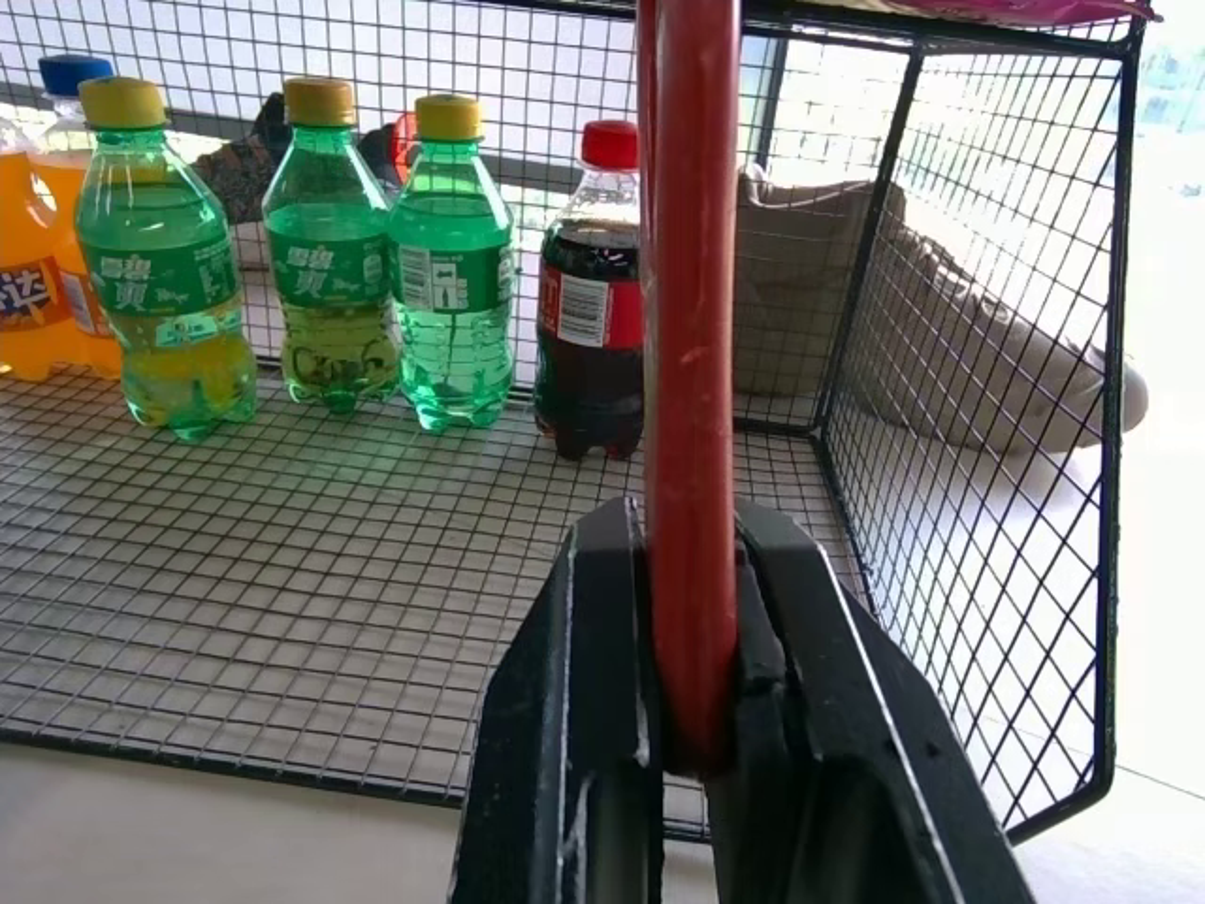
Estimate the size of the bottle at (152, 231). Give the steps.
Real size ≈ 15.7 cm
Opposite edges: (108, 77), (210, 430)
Size in pixels = sqrt((210 - 108)^2 + (430 - 77)^2) = 367 px
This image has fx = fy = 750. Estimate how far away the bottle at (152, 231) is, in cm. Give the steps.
Distance from the camera = focal length * real size / size in pixels = 750 * 15.7 / 367 = 32.1 cm
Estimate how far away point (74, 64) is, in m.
0.333
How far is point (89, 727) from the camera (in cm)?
22.2
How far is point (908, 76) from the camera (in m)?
0.325
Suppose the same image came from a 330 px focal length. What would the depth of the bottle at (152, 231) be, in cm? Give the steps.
Distance from the camera = focal length * real size / size in pixels = 330 * 15.7 / 367 = 14.1 cm
